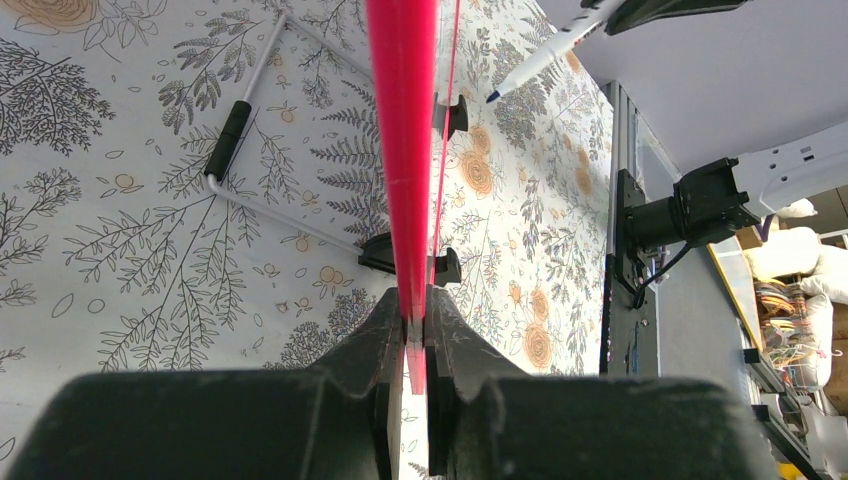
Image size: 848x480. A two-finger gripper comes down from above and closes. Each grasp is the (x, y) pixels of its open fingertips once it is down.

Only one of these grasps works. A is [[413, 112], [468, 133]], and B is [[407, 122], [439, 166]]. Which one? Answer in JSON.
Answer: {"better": "A", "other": "misses"}

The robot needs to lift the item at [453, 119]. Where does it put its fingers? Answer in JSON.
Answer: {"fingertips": [[426, 105], [460, 148]]}

